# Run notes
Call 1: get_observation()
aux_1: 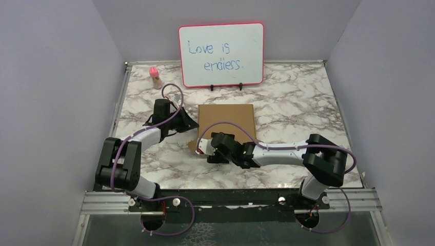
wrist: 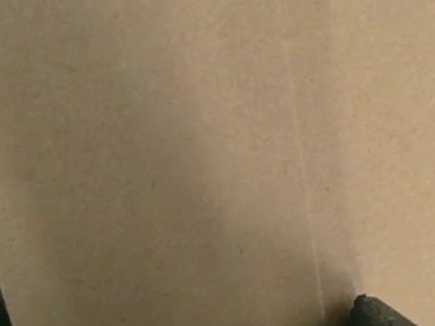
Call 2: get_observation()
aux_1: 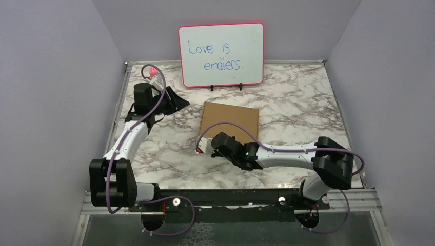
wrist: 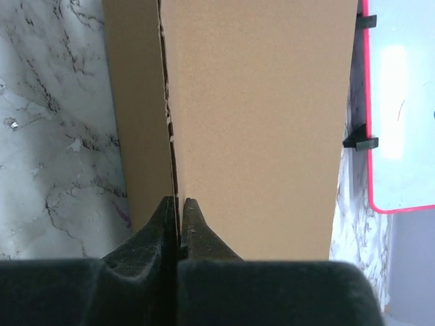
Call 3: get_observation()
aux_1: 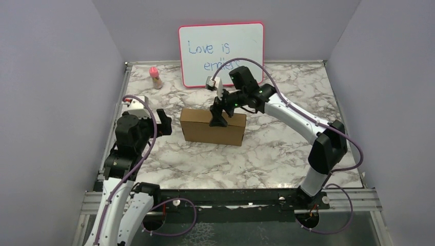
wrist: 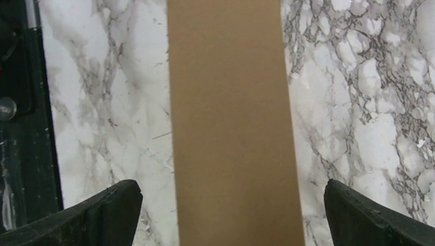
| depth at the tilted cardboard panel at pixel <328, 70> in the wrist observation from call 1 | 5.4 inches. |
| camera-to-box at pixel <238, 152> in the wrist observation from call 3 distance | 6.1 inches. |
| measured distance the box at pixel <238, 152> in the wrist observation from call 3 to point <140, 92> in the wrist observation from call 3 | 9.9 inches. |
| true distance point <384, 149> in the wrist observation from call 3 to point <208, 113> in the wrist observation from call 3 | 9.0 inches. |
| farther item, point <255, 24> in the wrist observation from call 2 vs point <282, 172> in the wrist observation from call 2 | Point <282, 172> in the wrist observation from call 2. |
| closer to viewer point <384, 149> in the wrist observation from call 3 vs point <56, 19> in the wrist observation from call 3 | Point <384, 149> in the wrist observation from call 3. |
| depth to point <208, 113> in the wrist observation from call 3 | 6.4 inches. |
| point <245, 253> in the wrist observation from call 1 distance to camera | 5.2 inches. |
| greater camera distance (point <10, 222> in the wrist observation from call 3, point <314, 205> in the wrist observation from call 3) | Point <10, 222> in the wrist observation from call 3. |
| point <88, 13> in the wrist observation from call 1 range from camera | 4.4 inches. |
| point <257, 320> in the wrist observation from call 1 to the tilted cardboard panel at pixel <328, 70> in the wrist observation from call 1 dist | 2.0 inches. |
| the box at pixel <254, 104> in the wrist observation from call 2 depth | 7.7 inches. |
